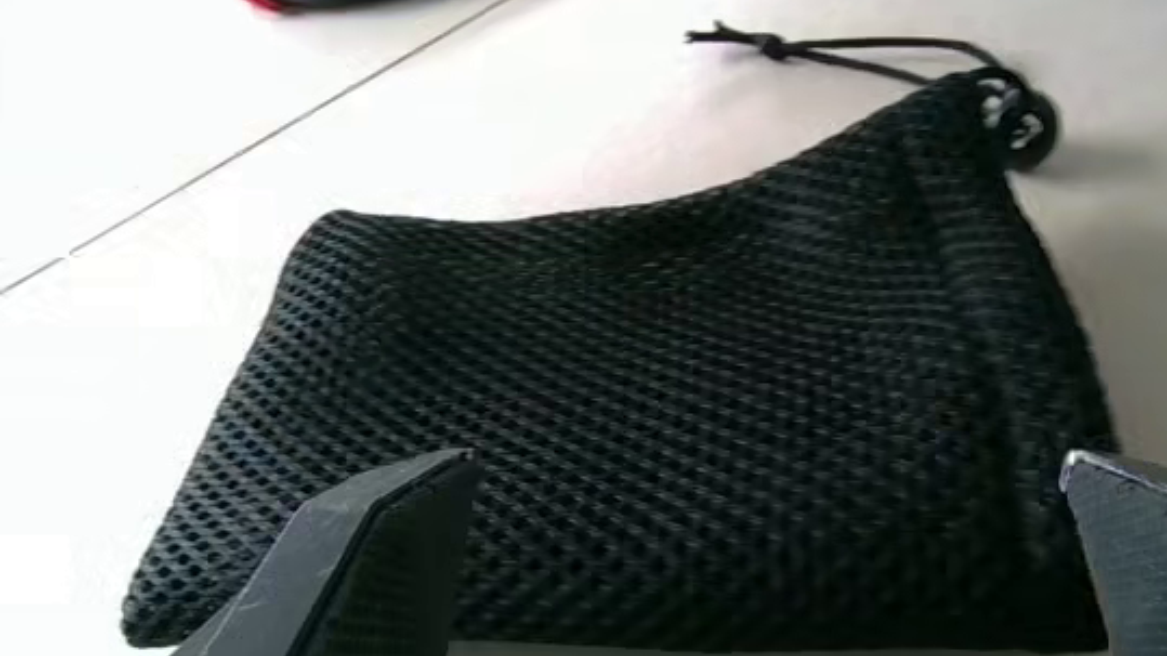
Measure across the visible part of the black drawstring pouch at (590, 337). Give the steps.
True size: about 15.4 cm
Opposite edges: (259, 333), (1086, 343)
Size in the image = sqrt((1086 - 259)^2 + (343 - 333)^2) = 827 px
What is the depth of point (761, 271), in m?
0.164
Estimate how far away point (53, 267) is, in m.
0.220
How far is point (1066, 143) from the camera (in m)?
0.179
